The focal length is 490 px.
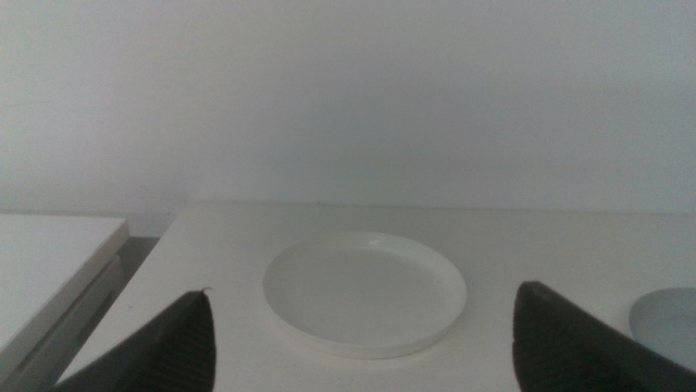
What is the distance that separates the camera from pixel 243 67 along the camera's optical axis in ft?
1.921

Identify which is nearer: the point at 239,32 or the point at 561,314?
the point at 561,314

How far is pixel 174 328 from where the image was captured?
9.6cm

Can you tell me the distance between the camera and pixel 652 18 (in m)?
0.561

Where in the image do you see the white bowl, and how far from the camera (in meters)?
[365, 293], 0.475 meters

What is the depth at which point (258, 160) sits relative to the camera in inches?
25.01

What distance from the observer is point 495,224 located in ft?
2.052

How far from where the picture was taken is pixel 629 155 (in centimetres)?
63.2

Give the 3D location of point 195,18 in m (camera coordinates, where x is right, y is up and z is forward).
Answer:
(-0.173, 0.201, 0.562)

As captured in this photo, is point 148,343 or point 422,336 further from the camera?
point 422,336

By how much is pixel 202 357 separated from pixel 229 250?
45.1 cm

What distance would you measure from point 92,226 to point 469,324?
0.462m

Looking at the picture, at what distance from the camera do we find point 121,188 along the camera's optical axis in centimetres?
65.3

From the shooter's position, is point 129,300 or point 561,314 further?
point 129,300

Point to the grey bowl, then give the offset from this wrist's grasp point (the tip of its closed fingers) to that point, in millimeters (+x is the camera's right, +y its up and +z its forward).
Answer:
[669, 320], offset (284, -80, 322)

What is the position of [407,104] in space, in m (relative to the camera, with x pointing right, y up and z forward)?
(0.073, 0.113, 0.603)

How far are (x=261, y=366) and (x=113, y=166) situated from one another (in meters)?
0.389

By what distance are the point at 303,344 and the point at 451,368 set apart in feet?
0.395

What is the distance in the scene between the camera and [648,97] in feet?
1.969
